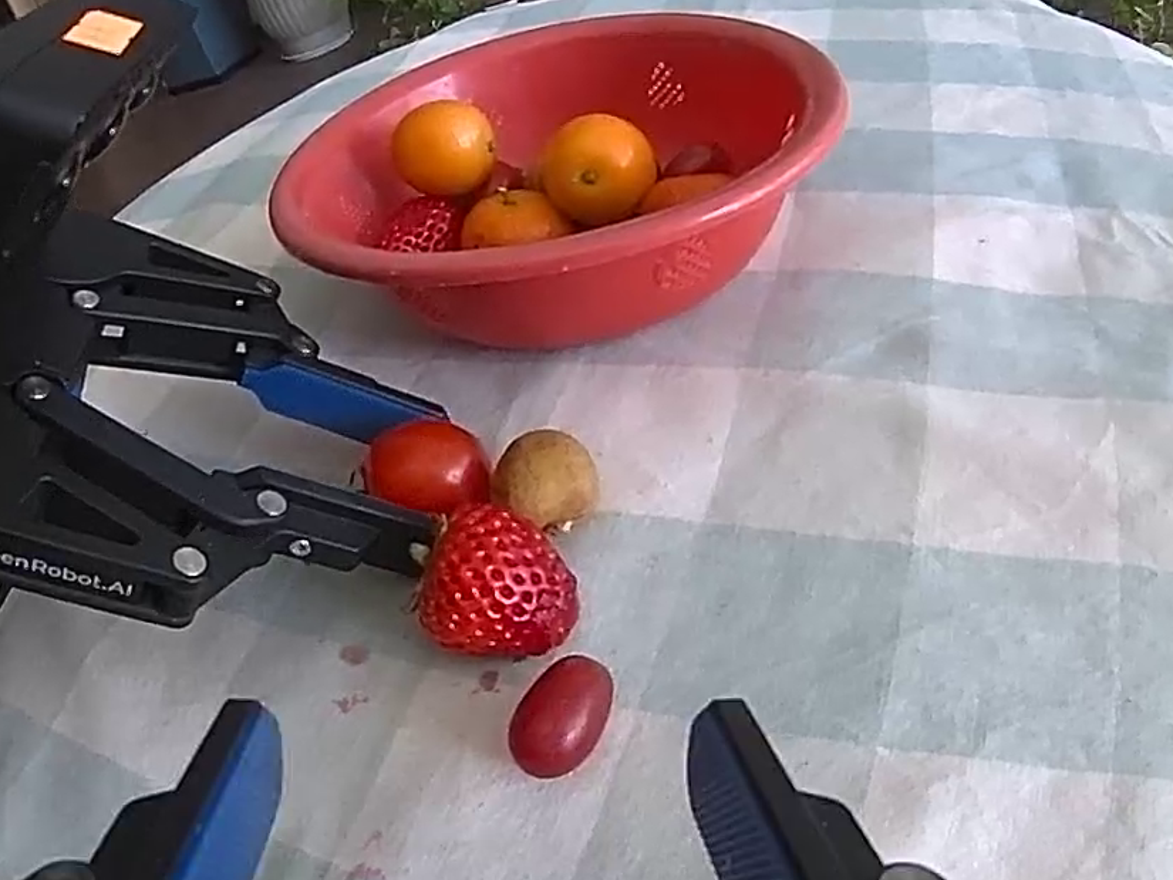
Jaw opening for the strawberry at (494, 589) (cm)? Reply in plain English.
To fit around the strawberry at (494, 589), the fingers should spread 3.6 cm.

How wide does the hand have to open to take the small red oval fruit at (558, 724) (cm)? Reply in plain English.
Width-wise, the small red oval fruit at (558, 724) comes in at 1.8 cm.

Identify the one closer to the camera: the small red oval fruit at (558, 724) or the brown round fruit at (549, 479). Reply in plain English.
Looking at the small red oval fruit at (558, 724) and the brown round fruit at (549, 479), the camera sits closer to the small red oval fruit.

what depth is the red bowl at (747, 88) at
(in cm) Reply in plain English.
The depth of the red bowl at (747, 88) is 28.6 cm.

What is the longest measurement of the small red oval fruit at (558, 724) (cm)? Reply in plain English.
At its longest, the small red oval fruit at (558, 724) measures roughly 2.8 cm.

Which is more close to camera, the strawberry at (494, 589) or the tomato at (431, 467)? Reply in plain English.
Between the strawberry at (494, 589) and the tomato at (431, 467), the lens is nearest to the strawberry.

